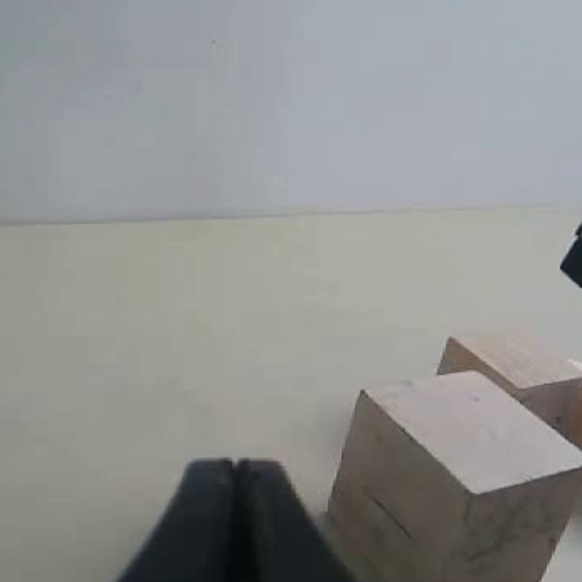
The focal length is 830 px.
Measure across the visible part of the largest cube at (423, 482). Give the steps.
Actual span: about 12.0 cm
Opposite edges: (349, 425), (542, 575)
Span in pixels = sqrt((542 - 349)^2 + (575 - 425)^2) = 244 px
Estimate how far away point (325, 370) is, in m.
0.578
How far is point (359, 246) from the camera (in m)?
0.807
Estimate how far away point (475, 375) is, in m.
0.435
